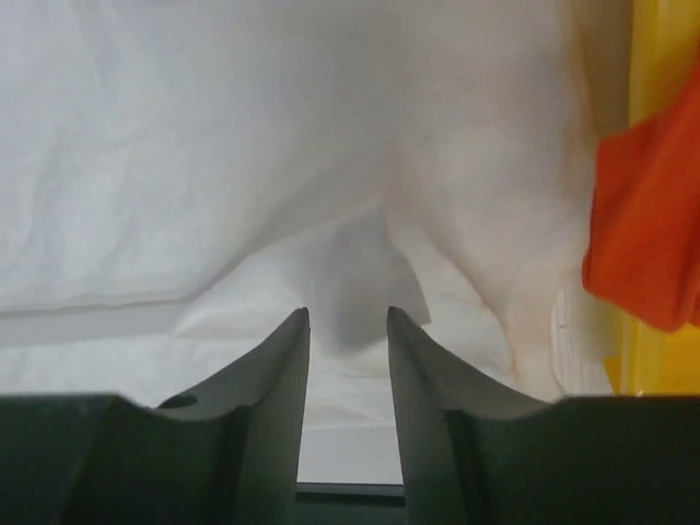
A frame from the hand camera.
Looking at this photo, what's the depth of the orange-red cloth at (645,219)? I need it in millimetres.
124 millimeters.

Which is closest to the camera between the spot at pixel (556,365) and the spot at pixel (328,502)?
The spot at pixel (556,365).

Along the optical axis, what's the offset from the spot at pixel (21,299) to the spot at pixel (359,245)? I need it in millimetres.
-88 millimeters.

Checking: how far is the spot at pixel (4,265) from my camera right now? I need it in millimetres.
302 millimeters.

